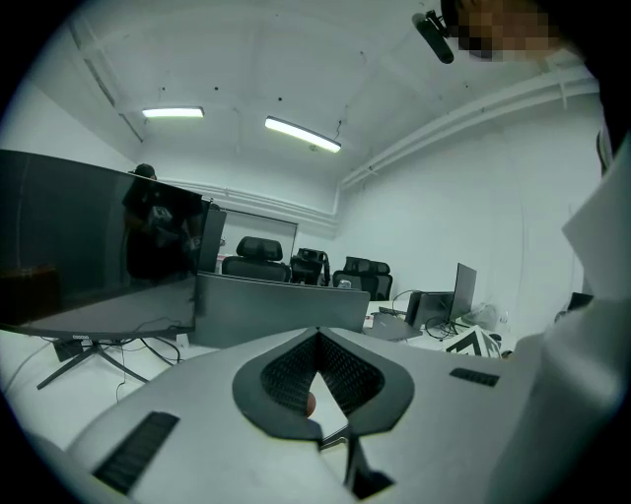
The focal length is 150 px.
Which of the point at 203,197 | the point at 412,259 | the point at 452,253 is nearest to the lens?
the point at 203,197

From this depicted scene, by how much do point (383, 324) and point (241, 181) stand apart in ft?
11.795

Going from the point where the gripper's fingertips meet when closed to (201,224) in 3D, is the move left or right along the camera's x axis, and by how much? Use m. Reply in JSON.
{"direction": "left", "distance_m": 0.280}

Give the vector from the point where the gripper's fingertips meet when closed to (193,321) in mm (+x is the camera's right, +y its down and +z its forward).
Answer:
(-333, 132, 208)

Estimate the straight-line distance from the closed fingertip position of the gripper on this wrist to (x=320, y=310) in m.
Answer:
0.418

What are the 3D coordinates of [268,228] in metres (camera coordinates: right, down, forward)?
(-1.105, -0.599, 3.534)

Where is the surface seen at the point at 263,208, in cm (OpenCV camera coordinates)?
(-114.7, -103.6, 324.0)

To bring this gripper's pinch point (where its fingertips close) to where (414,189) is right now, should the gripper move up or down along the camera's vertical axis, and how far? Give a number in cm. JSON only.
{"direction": "up", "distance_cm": 102.7}

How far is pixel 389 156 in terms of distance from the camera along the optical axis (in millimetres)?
2017

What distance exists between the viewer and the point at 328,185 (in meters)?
3.582

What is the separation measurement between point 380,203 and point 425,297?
2.290 m

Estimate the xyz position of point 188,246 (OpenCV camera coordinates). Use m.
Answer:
(-0.295, -0.016, 0.292)

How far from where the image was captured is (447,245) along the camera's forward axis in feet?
4.617

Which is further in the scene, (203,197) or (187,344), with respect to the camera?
(187,344)

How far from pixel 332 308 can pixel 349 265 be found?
0.991 metres

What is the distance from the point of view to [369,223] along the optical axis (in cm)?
276.4

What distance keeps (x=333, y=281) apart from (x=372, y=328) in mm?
757

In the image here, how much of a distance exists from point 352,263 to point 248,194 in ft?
7.874

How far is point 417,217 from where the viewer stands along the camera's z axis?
1839 mm

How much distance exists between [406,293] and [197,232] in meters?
2.184

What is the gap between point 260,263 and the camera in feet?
3.673

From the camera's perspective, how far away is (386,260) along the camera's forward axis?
2238 mm

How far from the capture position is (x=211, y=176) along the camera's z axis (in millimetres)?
2724

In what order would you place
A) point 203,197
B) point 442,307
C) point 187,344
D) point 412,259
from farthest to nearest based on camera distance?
point 412,259
point 442,307
point 187,344
point 203,197

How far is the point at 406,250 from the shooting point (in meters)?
1.935

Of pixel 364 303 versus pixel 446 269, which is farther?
pixel 446 269
